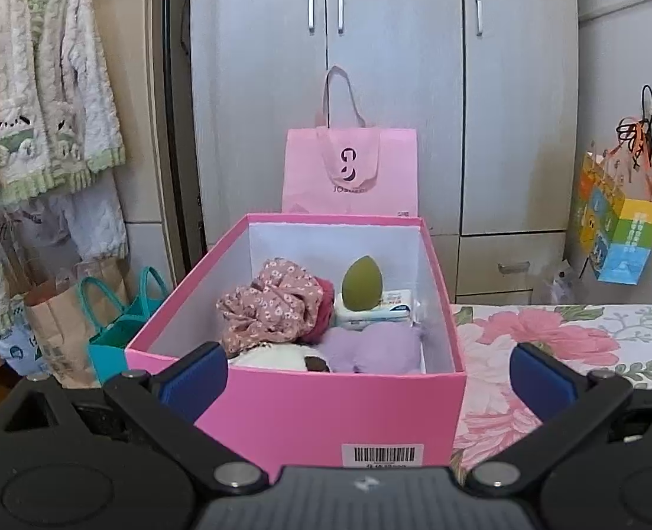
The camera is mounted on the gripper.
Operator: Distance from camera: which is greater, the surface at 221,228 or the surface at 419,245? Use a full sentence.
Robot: For the surface at 221,228 versus the surface at 419,245, the deeper object is the surface at 221,228.
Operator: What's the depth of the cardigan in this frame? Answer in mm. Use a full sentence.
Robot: Relative to the camera, the cardigan sits at a depth of 786 mm.
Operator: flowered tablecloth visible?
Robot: yep
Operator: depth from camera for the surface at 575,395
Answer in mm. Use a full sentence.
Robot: Seen from the camera, the surface at 575,395 lies at a depth of 86 mm.
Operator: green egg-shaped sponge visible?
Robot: yep
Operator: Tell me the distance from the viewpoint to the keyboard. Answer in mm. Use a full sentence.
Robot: This image doesn't seem to have a keyboard in it.
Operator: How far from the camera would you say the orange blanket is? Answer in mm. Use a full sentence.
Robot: I can't spot any orange blanket.
